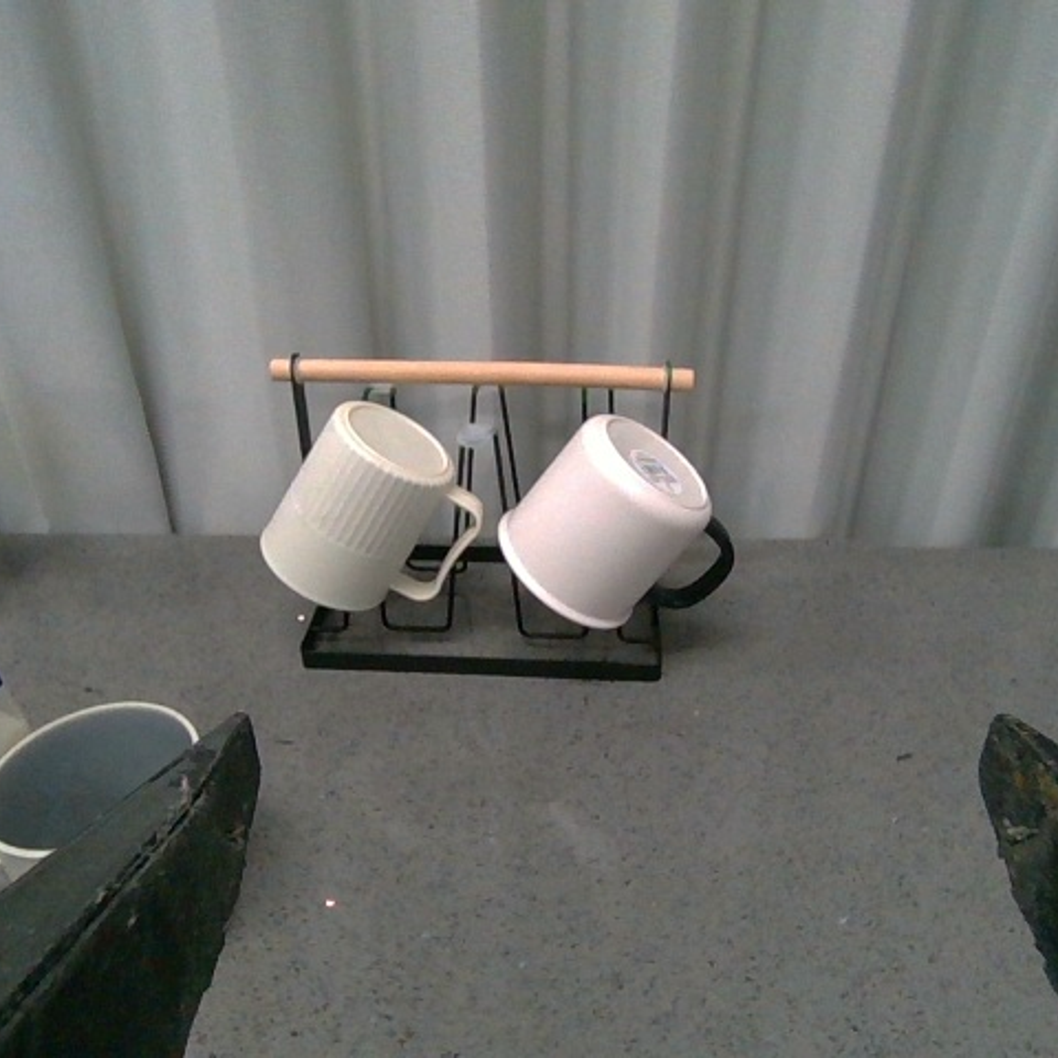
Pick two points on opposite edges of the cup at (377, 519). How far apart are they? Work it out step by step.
Physical span ≈ 11.4 cm
Opposite edges: (327, 605), (428, 432)
Span in the image = √((428 - 327)² + (605 - 432)²) = 200 px
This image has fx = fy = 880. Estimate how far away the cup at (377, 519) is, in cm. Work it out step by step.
Depth = focal length · physical span / span in the image = 880 · 11.4 / 200 = 50.2 cm
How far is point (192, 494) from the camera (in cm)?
69.6
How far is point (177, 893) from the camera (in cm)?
8.0
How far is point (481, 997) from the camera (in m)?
0.365
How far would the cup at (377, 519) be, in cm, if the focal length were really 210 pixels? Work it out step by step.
Depth = focal length · physical span / span in the image = 210 · 11.4 / 200 = 12.0 cm
